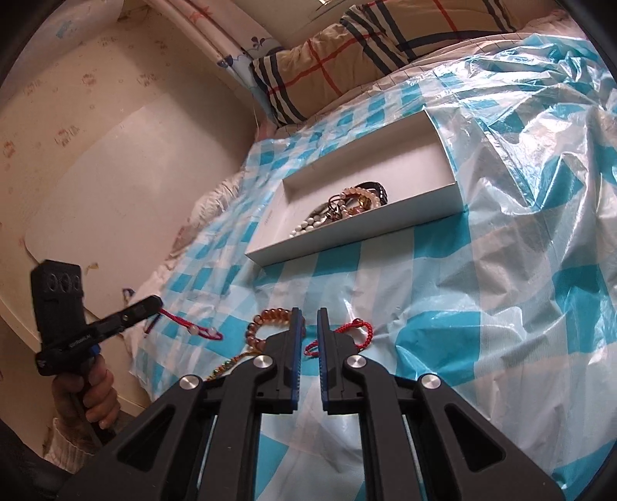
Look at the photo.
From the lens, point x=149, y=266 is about 76.3 centimetres away.
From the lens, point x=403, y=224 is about 21.6 centimetres away.
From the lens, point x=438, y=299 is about 15.1 centimetres away.
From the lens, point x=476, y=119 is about 19.4 centimetres away.
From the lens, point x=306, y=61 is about 72.8 centimetres away.
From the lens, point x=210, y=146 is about 102.5 centimetres away.
